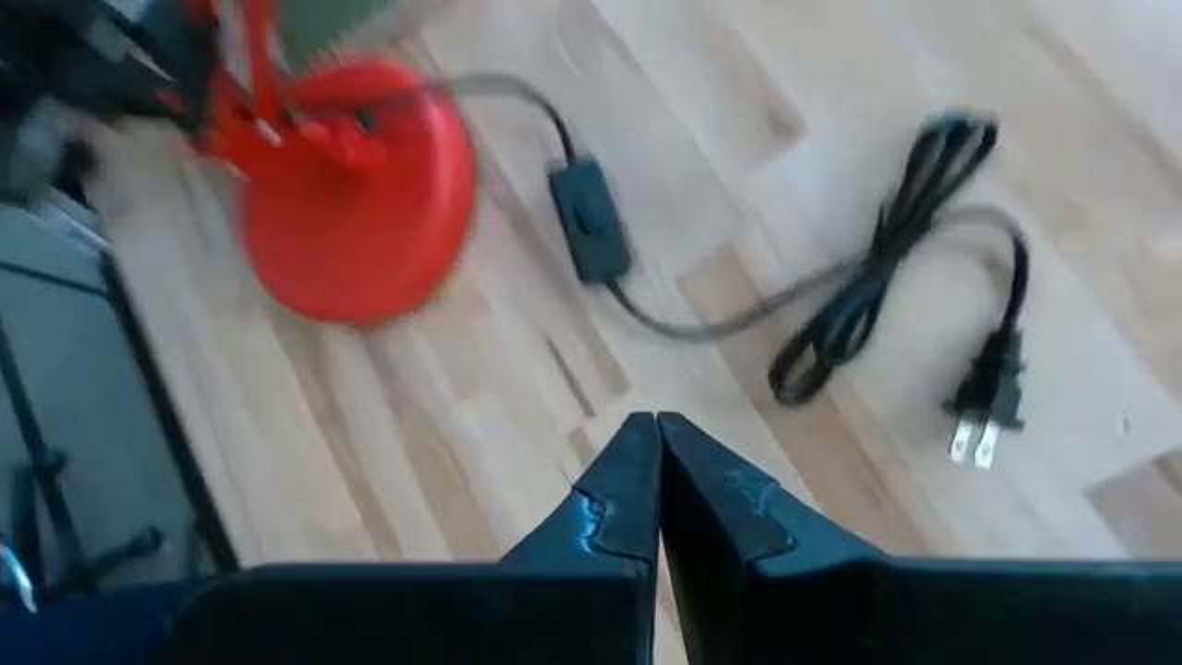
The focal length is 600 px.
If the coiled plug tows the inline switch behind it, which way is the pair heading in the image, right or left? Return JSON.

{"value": "right"}

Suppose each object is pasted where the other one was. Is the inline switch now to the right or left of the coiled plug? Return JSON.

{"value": "right"}

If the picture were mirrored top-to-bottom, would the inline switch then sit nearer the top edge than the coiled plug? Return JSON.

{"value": "no"}

